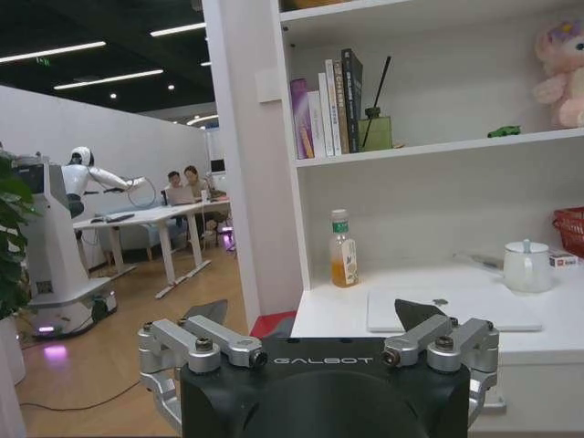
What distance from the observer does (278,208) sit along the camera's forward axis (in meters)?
1.184

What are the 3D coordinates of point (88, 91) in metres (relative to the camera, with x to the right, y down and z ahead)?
(-3.134, -2.033, 5.459)

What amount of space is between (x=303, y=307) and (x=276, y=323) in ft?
1.153

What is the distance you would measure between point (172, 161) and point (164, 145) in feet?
0.899

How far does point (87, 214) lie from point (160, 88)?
2861mm

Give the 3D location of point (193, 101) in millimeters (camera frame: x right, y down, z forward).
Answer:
(-1662, -2045, 5974)

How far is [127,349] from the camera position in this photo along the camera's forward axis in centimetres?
238.4

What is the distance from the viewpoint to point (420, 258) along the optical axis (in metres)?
1.128

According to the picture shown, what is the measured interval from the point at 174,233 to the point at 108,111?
6.122 ft

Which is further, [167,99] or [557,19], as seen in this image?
[167,99]

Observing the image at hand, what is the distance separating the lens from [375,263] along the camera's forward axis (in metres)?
1.127

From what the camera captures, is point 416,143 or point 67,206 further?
point 67,206

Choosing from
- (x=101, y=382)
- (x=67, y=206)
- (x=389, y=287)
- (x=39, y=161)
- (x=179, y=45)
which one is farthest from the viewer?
(x=179, y=45)

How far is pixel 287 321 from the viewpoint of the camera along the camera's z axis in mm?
1021

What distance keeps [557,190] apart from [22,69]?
264.62 inches

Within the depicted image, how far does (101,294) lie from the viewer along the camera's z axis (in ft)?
9.739

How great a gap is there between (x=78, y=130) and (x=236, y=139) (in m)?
4.202

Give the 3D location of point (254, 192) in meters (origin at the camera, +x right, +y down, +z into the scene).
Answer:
(-0.130, -0.103, 1.186)

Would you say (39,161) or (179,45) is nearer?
(39,161)

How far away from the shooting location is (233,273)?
378.7cm

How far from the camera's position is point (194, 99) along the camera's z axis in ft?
19.548

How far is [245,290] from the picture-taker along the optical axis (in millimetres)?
1236

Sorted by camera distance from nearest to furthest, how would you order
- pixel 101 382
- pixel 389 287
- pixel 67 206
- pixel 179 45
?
pixel 389 287 → pixel 101 382 → pixel 67 206 → pixel 179 45
